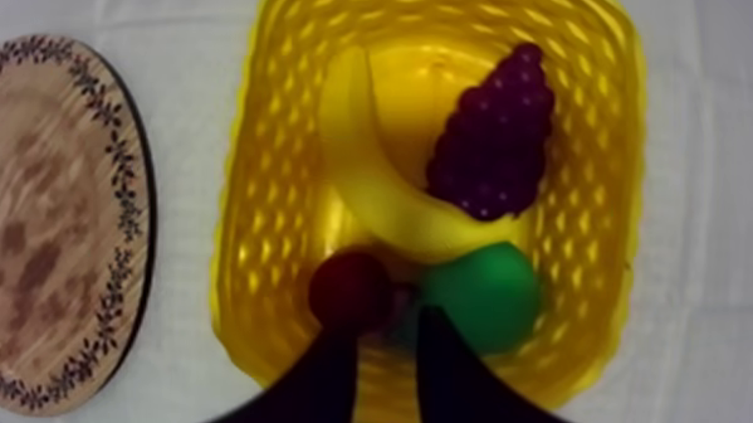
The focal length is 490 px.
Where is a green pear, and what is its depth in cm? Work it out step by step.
Pixel: (485, 301)
Edge pixels: (421, 292), (540, 302)
Size in pixels = sqrt((540 - 421)**2 + (302 - 292)**2) = 119 px
Real size ~ 6.4 cm
Distance = focal length * real size / size in pixels = 490 * 6.4 / 119 = 26.4 cm
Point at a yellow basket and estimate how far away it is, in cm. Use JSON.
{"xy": [260, 227], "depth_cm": 23.3}
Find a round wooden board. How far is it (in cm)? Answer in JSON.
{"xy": [47, 227], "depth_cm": 30.2}
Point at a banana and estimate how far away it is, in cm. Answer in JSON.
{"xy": [357, 151], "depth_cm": 28.1}
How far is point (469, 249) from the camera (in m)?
0.262
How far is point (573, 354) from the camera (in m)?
0.214
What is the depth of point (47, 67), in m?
0.300
